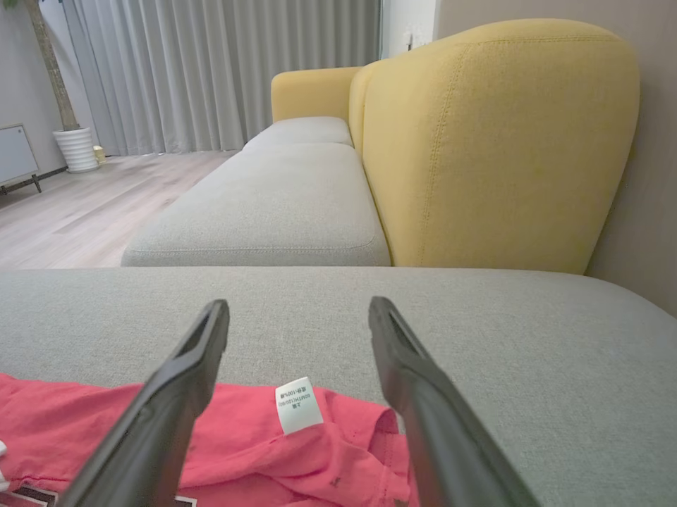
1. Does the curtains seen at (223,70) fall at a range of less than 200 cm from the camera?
no
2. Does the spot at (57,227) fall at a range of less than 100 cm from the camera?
no
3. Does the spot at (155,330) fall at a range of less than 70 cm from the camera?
yes
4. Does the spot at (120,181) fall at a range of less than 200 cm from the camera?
no
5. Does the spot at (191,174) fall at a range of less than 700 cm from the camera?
yes
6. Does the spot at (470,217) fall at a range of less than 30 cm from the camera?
no
